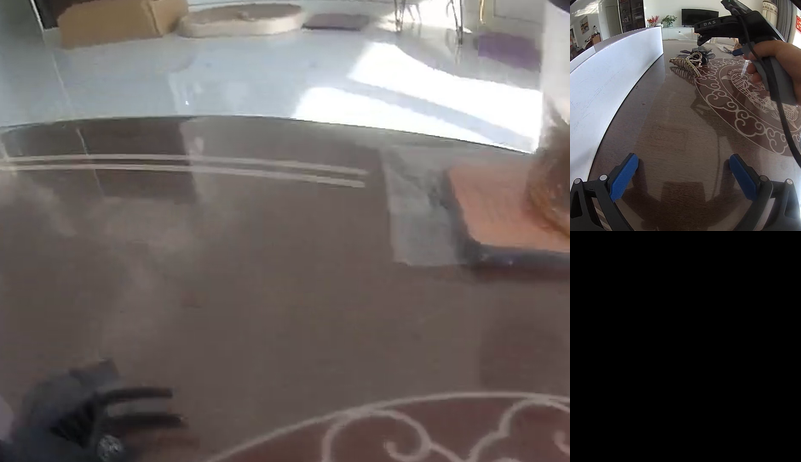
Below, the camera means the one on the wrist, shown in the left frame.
1. Is the table @ (352, 315) in excess of 50 cm from the lens?
nope
2. Is the point at (170, 189) in excess of 50 cm from the lens?
nope
3. Is the point at (303, 48) in excess of 100 cm from the lens?
yep
4. Is the point at (378, 14) in excess of 200 cm from the lens?
yep
5. Is the point at (107, 110) in excess of 300 cm from the lens?
nope
